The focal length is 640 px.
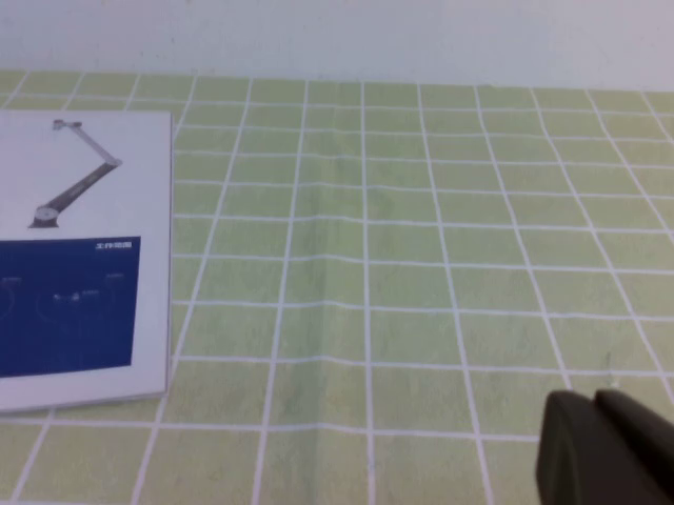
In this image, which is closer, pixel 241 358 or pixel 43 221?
pixel 241 358

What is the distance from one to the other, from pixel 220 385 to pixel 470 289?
0.500ft

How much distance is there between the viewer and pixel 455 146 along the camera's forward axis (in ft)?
1.62

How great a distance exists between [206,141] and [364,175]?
127mm

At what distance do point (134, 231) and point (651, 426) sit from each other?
13.57 inches

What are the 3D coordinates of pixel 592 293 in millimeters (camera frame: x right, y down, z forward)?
(148, 15, 370)

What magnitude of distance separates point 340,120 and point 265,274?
20.1cm

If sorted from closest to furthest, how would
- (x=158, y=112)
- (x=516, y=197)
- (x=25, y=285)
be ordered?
(x=25, y=285)
(x=516, y=197)
(x=158, y=112)

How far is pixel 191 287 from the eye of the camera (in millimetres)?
362

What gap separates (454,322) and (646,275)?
0.420 ft

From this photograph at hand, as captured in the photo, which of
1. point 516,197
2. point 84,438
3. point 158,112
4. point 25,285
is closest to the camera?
point 84,438

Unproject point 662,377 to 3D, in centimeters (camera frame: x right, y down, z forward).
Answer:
(16.4, 5.6, 32.4)

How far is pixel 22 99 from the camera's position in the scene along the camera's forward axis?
1.751 feet

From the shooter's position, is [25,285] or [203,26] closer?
[25,285]

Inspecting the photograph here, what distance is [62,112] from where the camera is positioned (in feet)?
1.68

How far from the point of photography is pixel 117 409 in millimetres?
297

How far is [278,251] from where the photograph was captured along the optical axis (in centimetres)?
39.0

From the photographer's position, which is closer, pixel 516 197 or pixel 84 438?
pixel 84 438

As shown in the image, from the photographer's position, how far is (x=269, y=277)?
0.37 m

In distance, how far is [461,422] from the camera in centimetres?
29.7

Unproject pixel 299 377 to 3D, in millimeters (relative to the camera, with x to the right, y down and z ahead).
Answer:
(-18, 55, 314)

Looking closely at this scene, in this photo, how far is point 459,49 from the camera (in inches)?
22.05

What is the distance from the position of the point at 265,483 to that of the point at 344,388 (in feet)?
0.20
